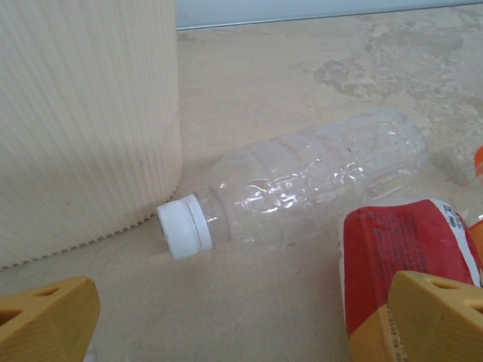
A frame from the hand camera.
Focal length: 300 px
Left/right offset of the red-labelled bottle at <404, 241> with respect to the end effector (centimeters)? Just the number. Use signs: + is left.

-7.0

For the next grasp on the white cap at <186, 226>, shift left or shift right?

left

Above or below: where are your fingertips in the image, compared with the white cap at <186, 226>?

below

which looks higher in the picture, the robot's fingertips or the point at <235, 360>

the robot's fingertips

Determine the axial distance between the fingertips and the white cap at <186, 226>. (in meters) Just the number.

0.050

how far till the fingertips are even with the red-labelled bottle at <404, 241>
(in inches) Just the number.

1.3

